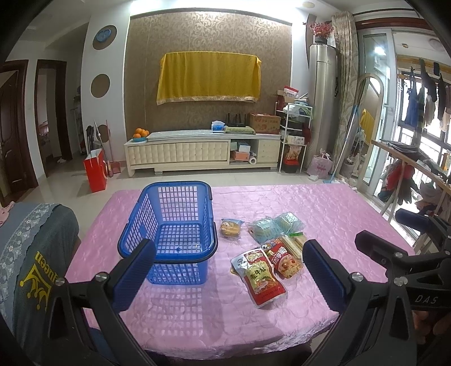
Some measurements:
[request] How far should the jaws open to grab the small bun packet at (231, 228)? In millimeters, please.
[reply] 56
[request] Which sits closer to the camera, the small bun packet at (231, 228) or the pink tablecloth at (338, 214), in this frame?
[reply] small bun packet
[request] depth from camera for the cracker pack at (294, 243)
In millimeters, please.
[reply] 412
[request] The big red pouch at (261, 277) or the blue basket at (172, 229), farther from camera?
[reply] blue basket
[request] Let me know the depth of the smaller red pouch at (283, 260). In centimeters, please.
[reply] 36.1
